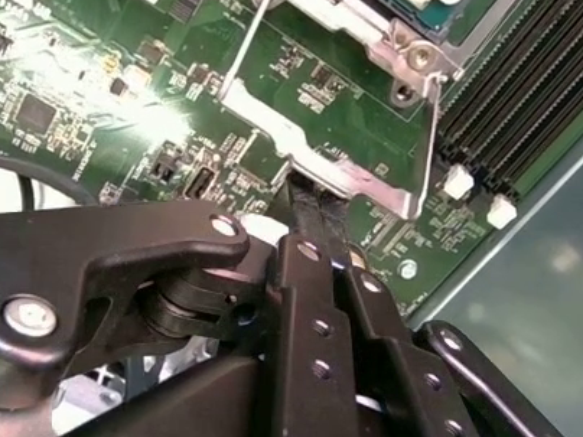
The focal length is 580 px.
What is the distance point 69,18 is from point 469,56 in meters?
0.128

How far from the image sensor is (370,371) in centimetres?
10.2

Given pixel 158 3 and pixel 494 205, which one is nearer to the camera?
pixel 158 3

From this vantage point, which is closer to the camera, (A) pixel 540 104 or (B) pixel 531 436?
(B) pixel 531 436

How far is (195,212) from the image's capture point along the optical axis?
11.4 centimetres

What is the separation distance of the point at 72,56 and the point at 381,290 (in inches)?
4.98

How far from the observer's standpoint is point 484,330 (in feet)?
0.663

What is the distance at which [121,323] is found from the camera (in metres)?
0.104

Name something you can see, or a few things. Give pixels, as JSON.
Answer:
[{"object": "cpu cover", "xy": [334, 165]}]

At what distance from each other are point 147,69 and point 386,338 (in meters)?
0.127

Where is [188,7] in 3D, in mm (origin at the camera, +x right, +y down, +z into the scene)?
(-29, -60, 164)

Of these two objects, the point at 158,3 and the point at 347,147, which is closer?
the point at 158,3

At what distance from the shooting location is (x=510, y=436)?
0.341ft

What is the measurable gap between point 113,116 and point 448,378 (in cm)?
14.3

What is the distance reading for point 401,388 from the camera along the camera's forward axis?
0.297 feet

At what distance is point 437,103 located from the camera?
19.7cm

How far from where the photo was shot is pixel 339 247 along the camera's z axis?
0.462 ft

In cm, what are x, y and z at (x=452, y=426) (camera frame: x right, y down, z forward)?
(2.4, 3.1, 8.5)
